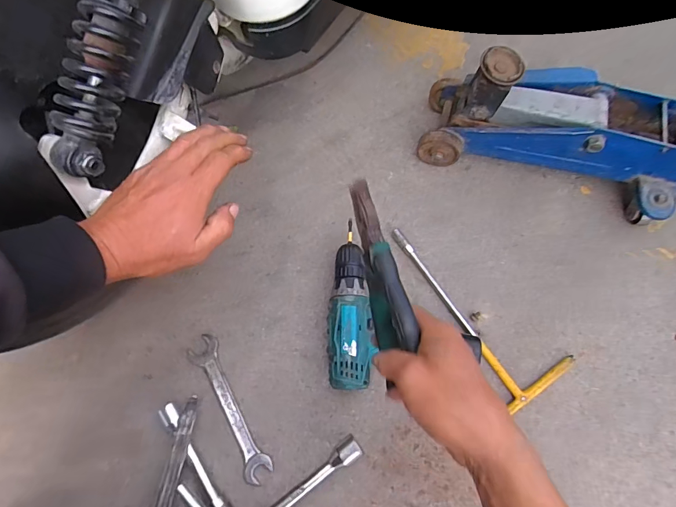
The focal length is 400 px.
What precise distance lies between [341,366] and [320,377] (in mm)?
56

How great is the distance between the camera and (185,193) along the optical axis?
0.34 m

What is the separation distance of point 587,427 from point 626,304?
17.4 cm

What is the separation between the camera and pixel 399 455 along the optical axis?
494 millimetres

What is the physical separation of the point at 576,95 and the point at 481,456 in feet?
1.59

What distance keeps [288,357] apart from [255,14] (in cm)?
40.4

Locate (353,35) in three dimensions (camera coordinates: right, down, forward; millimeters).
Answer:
(28, -370, 687)

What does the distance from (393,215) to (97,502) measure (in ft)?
1.71

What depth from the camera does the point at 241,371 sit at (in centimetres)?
53.1

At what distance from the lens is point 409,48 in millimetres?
677

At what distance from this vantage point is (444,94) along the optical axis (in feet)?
1.96

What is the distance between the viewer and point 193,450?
49.4cm

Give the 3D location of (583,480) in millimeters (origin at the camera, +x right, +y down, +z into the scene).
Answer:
(304, 280, 479)

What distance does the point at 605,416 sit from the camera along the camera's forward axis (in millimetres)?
492

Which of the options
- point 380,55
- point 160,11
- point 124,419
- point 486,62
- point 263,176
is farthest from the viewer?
point 380,55

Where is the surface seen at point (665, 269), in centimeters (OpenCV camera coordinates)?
(46.1, 2.3, 54.2)

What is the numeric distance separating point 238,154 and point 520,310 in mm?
419

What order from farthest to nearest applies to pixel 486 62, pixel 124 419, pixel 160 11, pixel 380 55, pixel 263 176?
pixel 380 55
pixel 263 176
pixel 124 419
pixel 486 62
pixel 160 11

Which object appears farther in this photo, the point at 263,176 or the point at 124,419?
the point at 263,176

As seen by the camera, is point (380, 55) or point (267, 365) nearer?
point (267, 365)

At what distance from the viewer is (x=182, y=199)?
34.1 centimetres

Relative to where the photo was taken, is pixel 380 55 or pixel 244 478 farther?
pixel 380 55

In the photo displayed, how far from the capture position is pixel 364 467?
49.2cm
